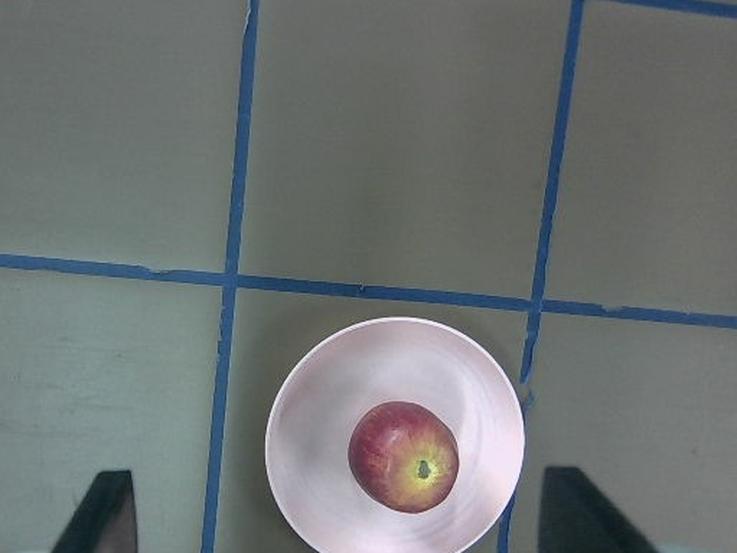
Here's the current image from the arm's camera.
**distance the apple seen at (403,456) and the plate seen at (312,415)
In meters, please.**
0.088 m

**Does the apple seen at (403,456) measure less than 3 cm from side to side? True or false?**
False

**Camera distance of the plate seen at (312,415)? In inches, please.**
20.4 in

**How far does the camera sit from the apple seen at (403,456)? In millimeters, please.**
456 mm

